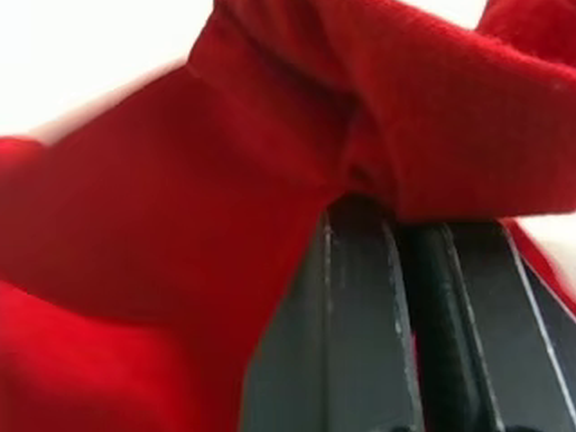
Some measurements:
what is distance of pixel (419, 62) to the camera Answer: Around 0.070 m.
Estimate how far from the lens pixel (362, 250) is. Answer: Around 0.073 m.
What's the z-distance of pixel (555, 391) from the camera? Answer: Around 0.062 m.
How far off is pixel (499, 393) from whoever took this picture? Answer: Around 0.062 m.
Depth estimate for pixel (380, 264), please. Answer: Around 0.071 m.
Is pixel (510, 295) at less than 0.03 m from the camera? Answer: No.
What's the camera depth reading for pixel (439, 246)? Answer: Around 0.073 m.
